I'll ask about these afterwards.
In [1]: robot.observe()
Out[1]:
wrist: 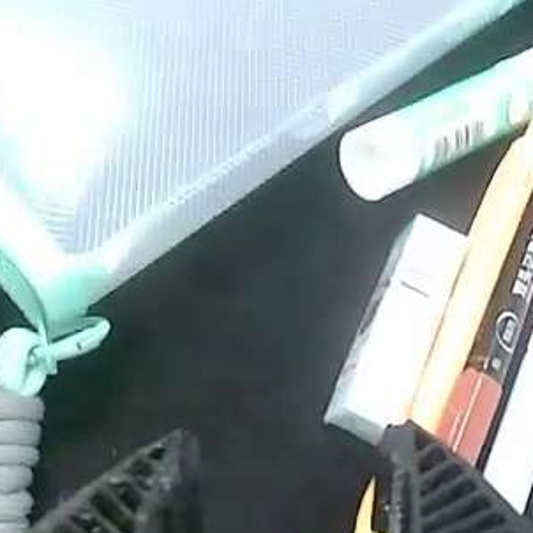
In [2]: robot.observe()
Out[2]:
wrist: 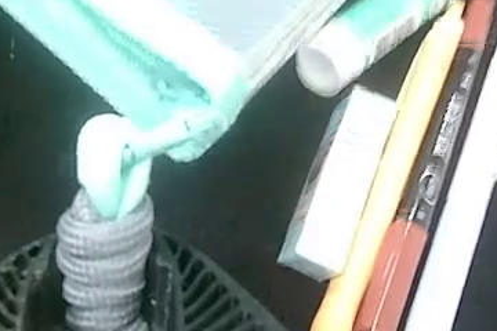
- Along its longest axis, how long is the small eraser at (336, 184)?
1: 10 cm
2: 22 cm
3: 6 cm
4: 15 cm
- 3
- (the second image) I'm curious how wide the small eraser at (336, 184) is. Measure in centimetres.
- 2 cm.
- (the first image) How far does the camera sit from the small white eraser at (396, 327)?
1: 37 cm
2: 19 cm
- 2
